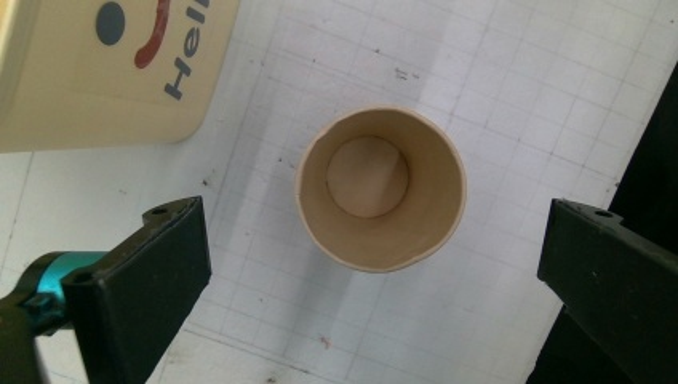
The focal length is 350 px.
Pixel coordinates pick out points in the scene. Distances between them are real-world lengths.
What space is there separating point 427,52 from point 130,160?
20.6 cm

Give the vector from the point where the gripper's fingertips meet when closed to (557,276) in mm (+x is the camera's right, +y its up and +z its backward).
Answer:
(36, -10, 42)

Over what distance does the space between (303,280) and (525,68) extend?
202mm

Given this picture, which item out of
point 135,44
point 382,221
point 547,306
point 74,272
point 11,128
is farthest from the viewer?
point 547,306

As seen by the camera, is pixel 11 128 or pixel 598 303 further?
pixel 11 128

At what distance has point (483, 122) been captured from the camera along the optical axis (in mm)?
225

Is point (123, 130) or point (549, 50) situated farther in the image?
point (549, 50)

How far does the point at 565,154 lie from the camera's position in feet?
0.75

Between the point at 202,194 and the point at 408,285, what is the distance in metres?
0.15

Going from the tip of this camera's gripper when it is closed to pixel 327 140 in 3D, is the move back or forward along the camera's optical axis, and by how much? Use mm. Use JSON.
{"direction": "forward", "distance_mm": 49}

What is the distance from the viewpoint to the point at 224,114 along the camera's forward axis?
0.738 ft

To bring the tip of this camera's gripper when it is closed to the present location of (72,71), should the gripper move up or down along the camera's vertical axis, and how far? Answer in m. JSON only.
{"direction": "up", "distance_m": 0.045}

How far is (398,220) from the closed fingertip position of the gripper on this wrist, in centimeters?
9.8

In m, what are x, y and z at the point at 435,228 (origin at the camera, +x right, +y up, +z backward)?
(0.045, -0.017, -0.163)

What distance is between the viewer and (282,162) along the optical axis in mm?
229

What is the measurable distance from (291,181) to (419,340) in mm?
142

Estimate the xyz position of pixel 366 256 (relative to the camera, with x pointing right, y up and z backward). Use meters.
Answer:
(0.013, -0.030, -0.164)

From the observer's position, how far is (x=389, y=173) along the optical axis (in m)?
0.23

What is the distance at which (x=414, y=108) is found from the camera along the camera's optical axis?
0.22 meters

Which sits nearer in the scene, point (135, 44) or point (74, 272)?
point (74, 272)

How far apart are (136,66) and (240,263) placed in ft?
0.46

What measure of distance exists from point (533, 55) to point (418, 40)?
75 mm

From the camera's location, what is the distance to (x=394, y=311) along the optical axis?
0.24 m

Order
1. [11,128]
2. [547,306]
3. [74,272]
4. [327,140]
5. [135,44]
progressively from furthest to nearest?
[547,306], [327,140], [135,44], [11,128], [74,272]

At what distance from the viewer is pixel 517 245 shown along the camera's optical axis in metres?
0.23

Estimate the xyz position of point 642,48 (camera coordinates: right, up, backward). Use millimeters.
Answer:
(193, 92, -220)

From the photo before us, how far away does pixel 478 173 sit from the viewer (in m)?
0.23
